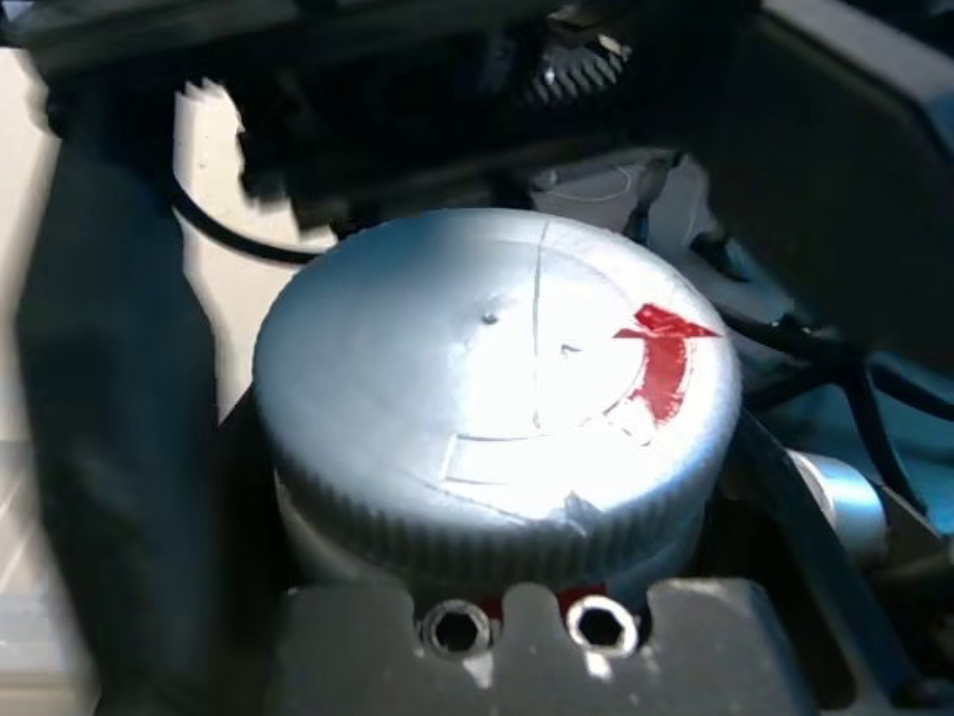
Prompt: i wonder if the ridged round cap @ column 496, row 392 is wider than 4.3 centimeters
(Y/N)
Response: Y

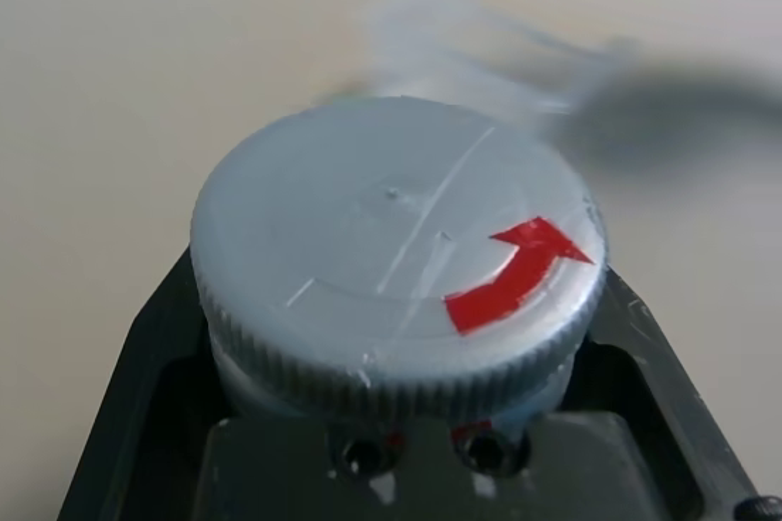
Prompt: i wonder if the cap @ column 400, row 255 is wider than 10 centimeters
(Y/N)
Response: N

